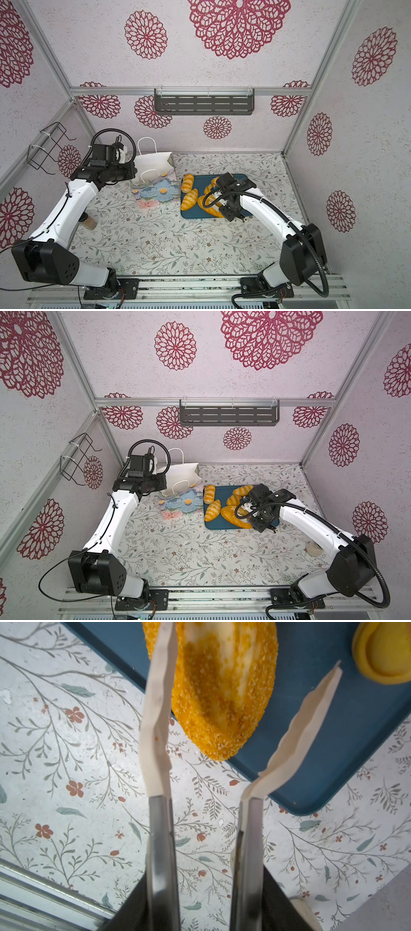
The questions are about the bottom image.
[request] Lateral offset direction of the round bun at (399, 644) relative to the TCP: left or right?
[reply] right
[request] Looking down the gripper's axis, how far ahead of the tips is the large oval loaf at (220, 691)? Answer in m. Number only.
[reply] 0.067
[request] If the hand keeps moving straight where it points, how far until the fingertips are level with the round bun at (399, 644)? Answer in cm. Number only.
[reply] 8.9
